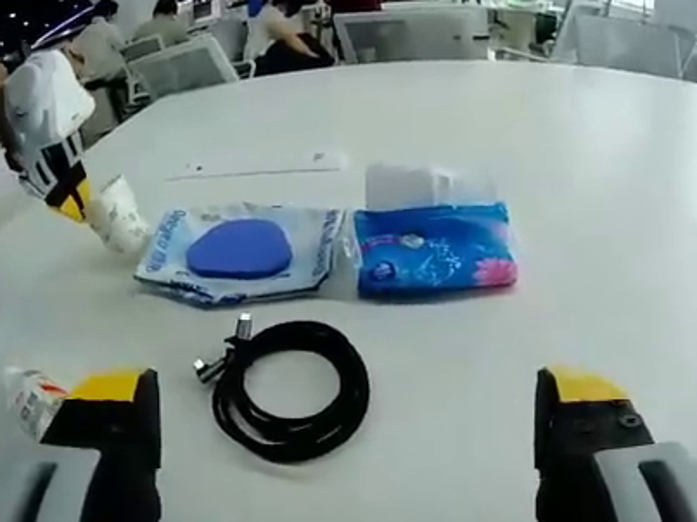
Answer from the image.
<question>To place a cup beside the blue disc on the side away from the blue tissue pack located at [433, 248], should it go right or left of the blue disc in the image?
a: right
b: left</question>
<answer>b</answer>
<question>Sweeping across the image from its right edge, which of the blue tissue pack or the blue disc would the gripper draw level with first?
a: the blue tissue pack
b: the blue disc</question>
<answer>a</answer>
